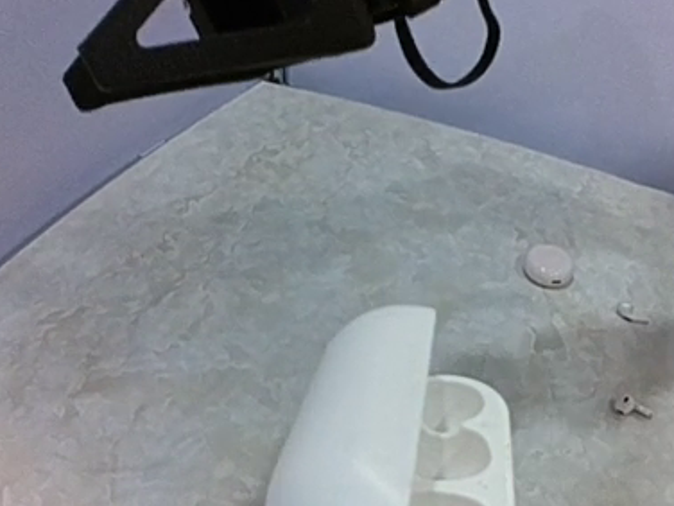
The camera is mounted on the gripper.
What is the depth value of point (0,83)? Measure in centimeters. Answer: 52.9 cm
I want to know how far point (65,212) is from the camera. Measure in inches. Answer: 25.8 in
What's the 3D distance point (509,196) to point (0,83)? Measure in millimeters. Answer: 555 mm
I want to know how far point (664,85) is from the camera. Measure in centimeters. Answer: 67.8 cm
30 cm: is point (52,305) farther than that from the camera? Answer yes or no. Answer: Yes
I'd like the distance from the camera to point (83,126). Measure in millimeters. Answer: 648 mm
